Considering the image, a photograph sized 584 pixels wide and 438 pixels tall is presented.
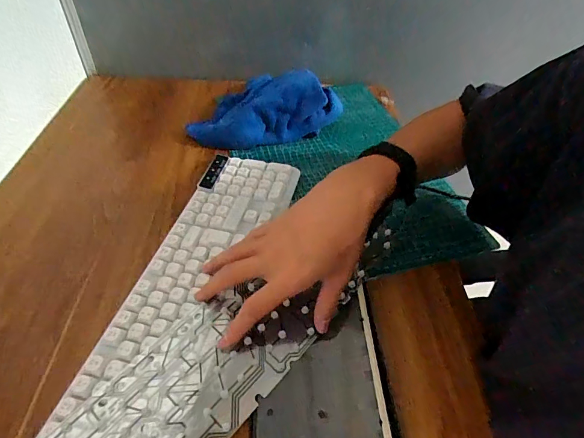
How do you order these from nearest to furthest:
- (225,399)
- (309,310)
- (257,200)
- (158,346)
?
(225,399) → (158,346) → (309,310) → (257,200)

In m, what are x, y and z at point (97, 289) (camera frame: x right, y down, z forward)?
(-0.210, 0.076, 0.395)

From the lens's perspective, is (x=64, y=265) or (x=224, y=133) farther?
(x=224, y=133)

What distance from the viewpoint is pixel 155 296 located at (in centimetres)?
38.2

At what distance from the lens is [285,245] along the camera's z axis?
0.336 metres

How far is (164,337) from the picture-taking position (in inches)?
13.66

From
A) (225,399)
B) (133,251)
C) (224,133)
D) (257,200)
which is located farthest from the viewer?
(224,133)

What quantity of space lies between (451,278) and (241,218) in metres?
0.262

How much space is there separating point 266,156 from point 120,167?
0.218 metres

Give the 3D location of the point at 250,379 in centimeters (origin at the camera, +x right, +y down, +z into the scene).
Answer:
(-3.7, 14.3, 32.6)

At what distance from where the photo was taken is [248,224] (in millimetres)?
450

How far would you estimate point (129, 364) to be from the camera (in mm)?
329

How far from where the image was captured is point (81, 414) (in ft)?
0.987

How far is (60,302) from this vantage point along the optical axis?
1.245ft

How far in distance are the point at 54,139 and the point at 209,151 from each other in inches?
11.75

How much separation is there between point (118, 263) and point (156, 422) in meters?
0.188

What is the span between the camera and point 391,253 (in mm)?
443

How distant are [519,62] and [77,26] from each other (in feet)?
2.964

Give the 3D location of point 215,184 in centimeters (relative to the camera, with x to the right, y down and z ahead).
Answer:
(-10.6, -4.8, 50.4)

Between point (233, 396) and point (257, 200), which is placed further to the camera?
point (257, 200)

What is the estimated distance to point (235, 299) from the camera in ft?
1.224

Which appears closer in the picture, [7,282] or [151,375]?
[151,375]

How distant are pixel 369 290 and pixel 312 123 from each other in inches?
12.14
